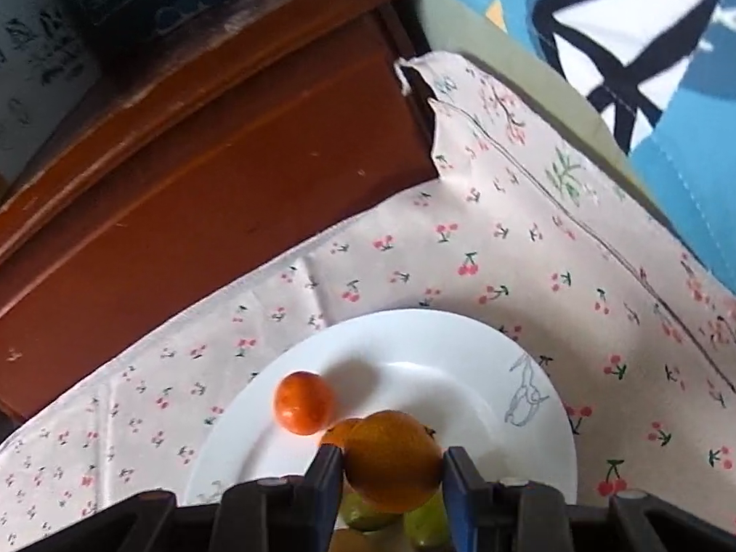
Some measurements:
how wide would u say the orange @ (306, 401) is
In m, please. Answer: approx. 0.032 m
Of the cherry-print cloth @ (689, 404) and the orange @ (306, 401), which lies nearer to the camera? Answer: the cherry-print cloth
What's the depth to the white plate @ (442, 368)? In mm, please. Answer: approx. 268 mm
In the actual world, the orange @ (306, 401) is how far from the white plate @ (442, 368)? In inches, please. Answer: approx. 2.8 in
